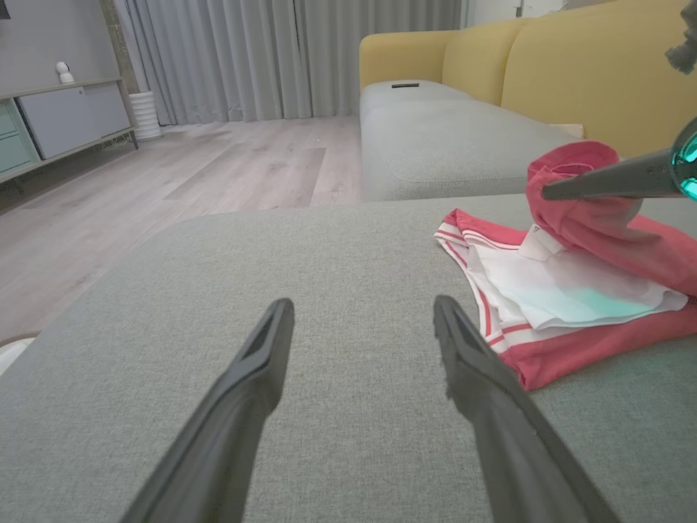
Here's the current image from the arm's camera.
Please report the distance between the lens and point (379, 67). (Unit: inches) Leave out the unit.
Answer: 108.1
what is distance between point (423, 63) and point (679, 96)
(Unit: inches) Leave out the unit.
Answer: 91.2
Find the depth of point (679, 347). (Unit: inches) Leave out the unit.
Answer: 9.1
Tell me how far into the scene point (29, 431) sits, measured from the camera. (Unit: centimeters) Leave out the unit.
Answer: 22.8
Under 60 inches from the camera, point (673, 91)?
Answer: Yes.
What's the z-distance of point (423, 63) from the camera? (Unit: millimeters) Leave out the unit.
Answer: 2677
